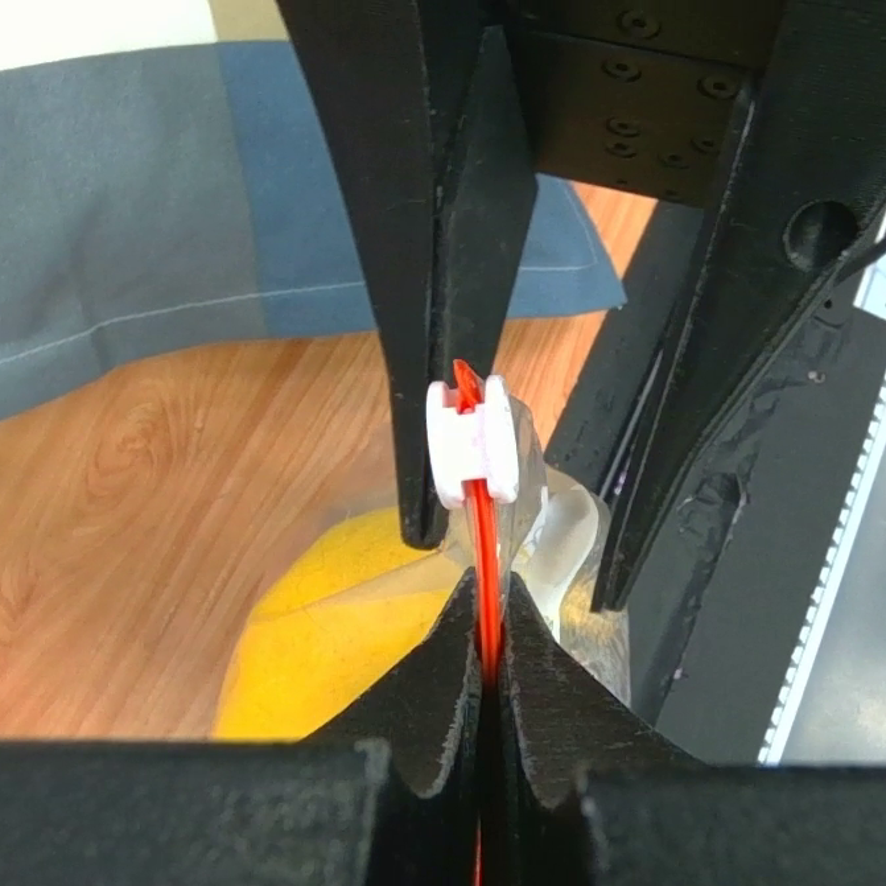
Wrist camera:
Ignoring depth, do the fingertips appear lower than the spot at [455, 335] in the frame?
Yes.
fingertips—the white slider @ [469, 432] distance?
4.0 centimeters.
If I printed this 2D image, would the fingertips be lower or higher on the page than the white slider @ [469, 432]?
Lower.
